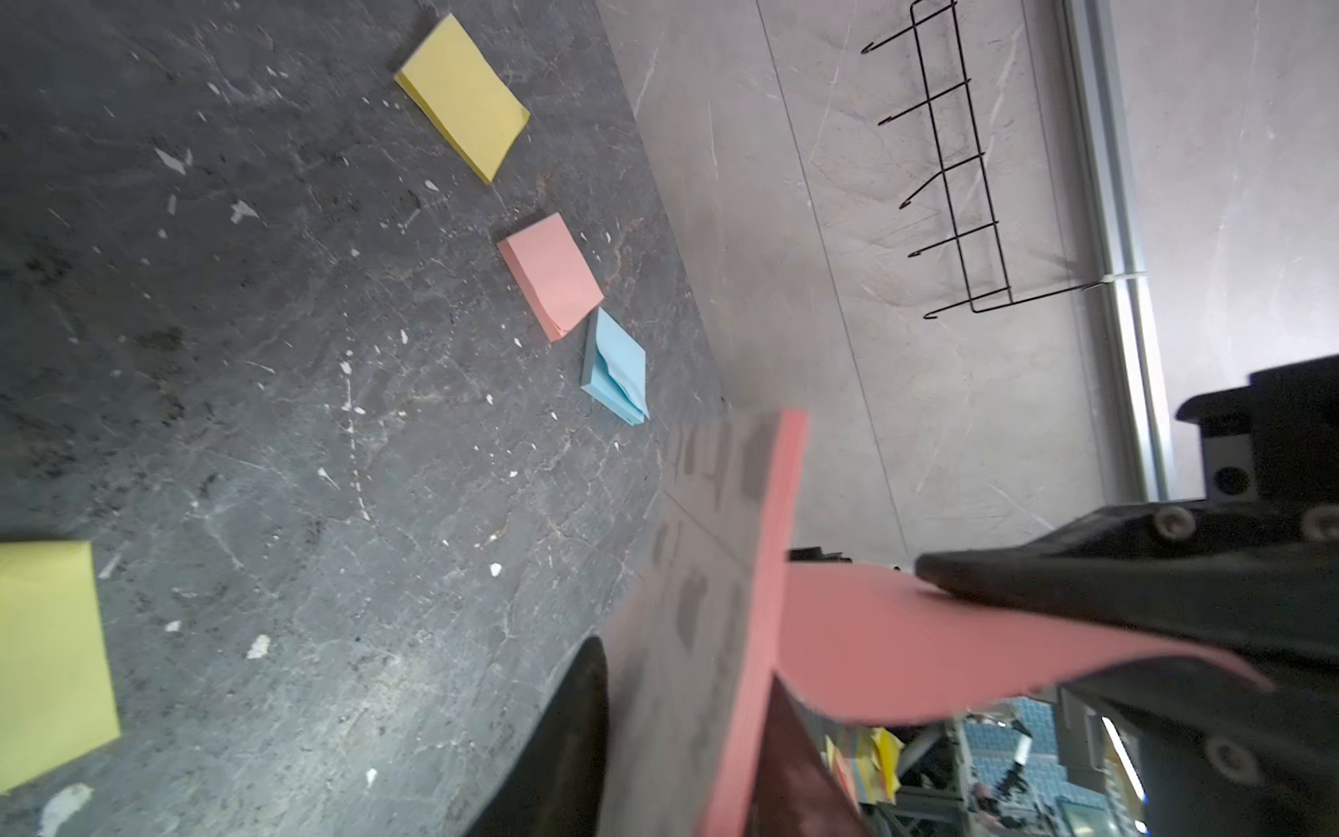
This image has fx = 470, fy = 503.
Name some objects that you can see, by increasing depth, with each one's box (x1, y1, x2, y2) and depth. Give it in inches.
1. yellow sticky note pad: [395, 15, 530, 183]; 12.4 in
2. blue sticky note pad: [582, 308, 649, 425]; 16.1 in

